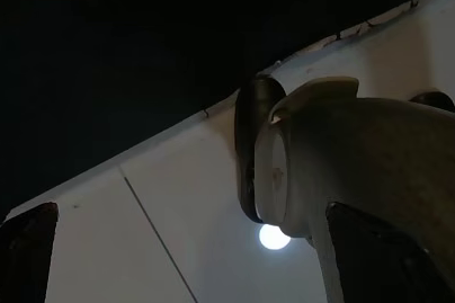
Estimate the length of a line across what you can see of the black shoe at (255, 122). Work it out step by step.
Real span ≈ 17.0 cm
Edges: (240, 203), (265, 75)
Apparent span = √((265 - 240)² + (203 - 75)²) = 130 px
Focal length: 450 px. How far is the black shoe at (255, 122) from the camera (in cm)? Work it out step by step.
Distance from the camera = focal length × real span / apparent span = 450 × 17.0 / 130 = 58.8 cm
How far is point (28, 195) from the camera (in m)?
0.586
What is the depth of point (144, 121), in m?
0.569
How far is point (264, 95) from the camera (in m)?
0.564
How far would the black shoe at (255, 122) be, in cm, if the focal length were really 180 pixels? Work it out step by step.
Distance from the camera = focal length × real span / apparent span = 180 × 17.0 / 130 = 23.5 cm
